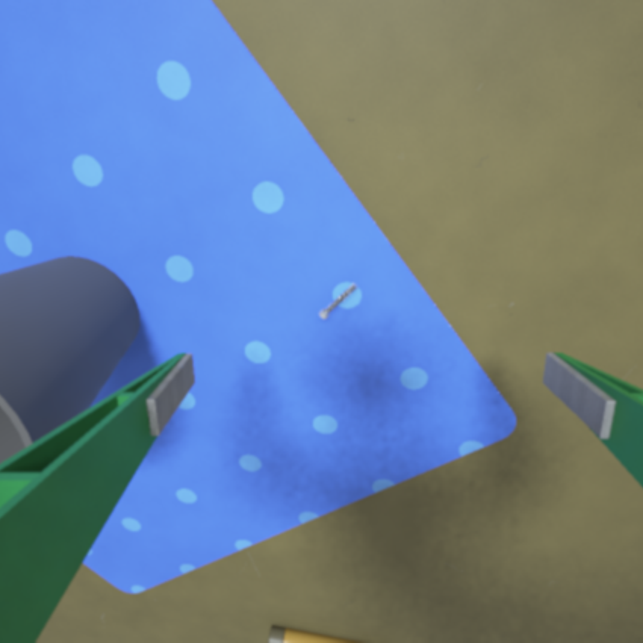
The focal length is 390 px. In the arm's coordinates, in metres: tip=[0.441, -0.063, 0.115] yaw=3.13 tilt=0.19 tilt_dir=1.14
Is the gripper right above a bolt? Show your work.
Bolt: pixel (338, 301)
Spot straight below the gripper: (366, 284)
Offset right in the picture ≈ -0.013 m
Offset up in the picture ≈ -0.007 m
Picture right, in the arm's axes = (cos(yaw), sin(yaw)) = (cos(3.13), sin(3.13)) = (-1.000, 0.012)
Picture up, in the arm's axes = (-sin(yaw), cos(yaw)) = (-0.012, -1.000)
Move = offset right · picture right + offset up · picture up = -0.013 · (-1.000, 0.012) + (-0.007) · (-0.012, -1.000) = (0.013, 0.007) m
Target = tip + move = (0.441, -0.063) + (0.013, 0.007) = (0.454, -0.056) m
Length of the move = √(0.013² + 0.007²) = 0.015 m
Lined up (within 0.02 m)? 0.015 < 0.02, so yes
